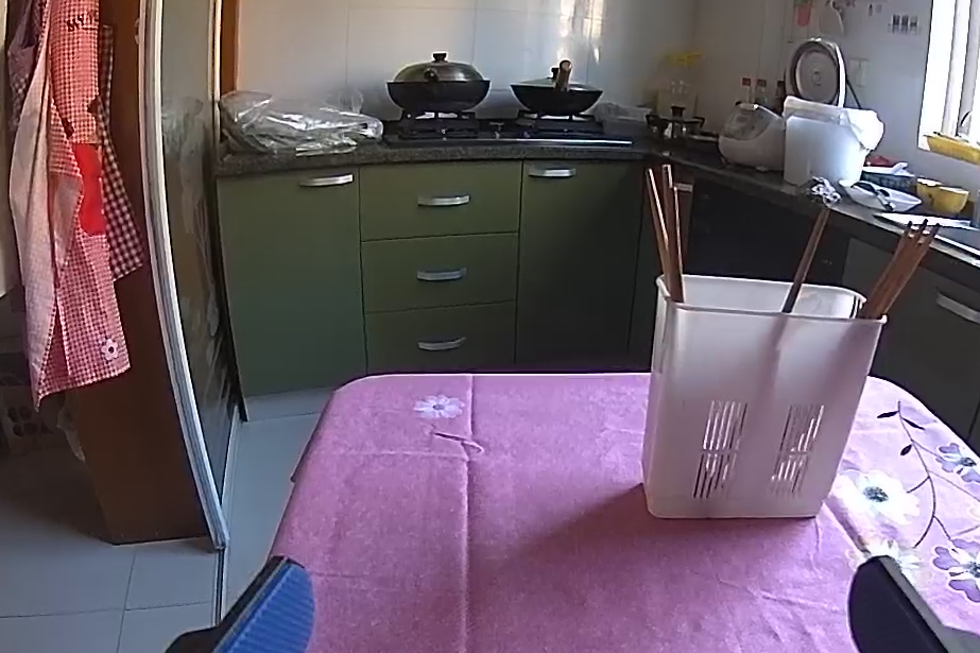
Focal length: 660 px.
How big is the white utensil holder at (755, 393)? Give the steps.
Actual size ≈ 16.5 cm
Opposite edges: (751, 517), (771, 281)
Size in pixels = sqrt((771 - 751)^2 + (517 - 281)^2) = 237 px
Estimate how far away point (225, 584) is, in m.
1.229
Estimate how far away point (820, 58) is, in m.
1.648
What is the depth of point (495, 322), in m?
2.010
